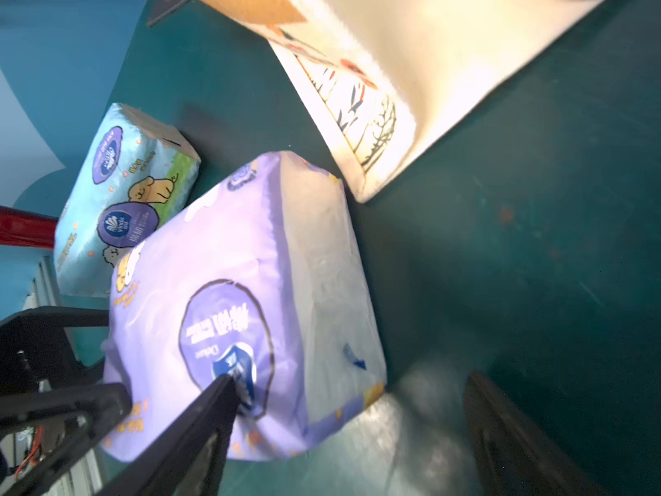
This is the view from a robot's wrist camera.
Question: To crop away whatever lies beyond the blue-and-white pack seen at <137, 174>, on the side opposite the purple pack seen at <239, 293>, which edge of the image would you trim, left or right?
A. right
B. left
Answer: B

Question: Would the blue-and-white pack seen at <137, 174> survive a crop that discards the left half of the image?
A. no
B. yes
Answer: A

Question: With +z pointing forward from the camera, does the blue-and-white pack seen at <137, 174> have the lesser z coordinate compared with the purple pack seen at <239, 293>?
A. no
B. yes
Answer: A

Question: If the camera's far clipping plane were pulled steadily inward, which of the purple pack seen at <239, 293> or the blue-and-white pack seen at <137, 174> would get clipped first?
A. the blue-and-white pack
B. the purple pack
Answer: A

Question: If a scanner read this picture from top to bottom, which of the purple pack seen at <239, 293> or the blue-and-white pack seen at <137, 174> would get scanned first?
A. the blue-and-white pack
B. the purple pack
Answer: A

